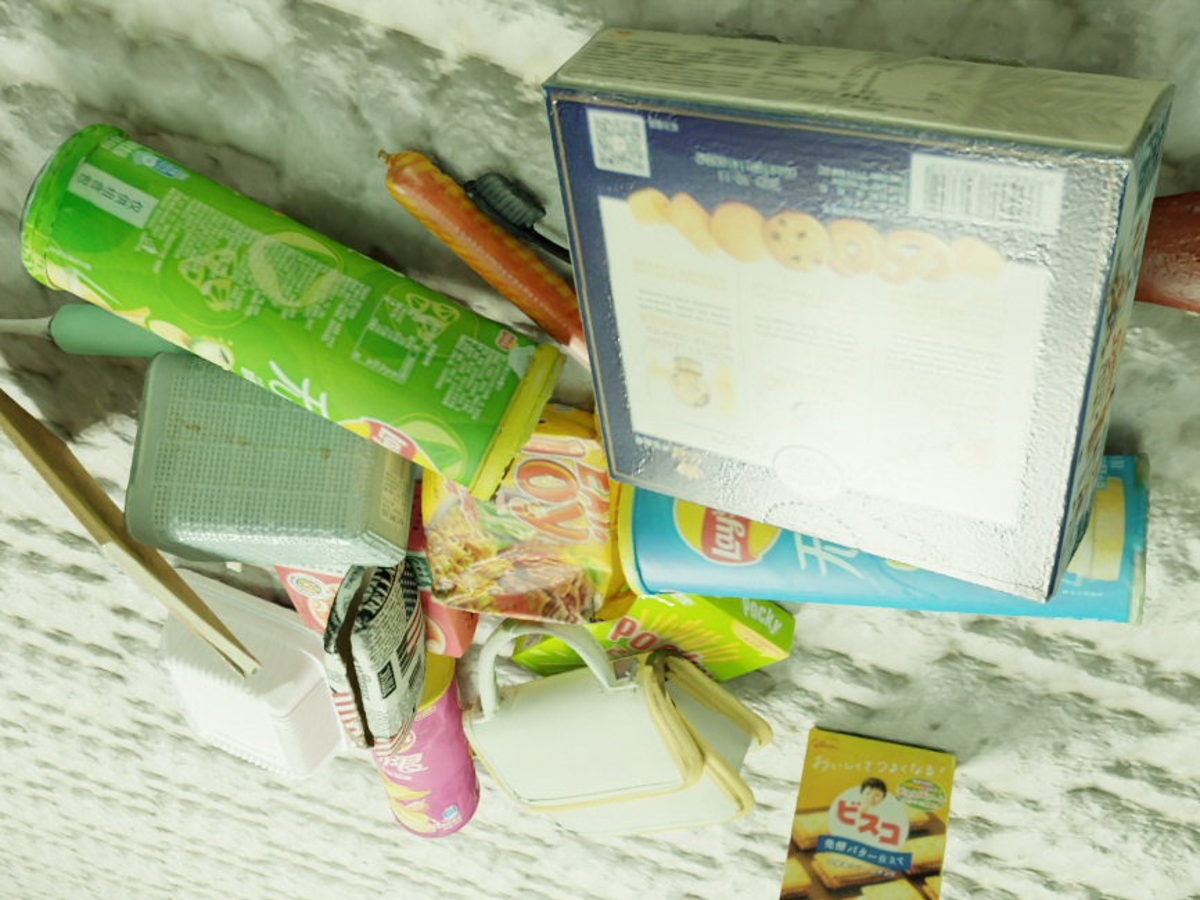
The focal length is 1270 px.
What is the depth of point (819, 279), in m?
0.412
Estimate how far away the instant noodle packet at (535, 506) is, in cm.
61.2
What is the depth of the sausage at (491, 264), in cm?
52.1
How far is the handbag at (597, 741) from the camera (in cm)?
73.9
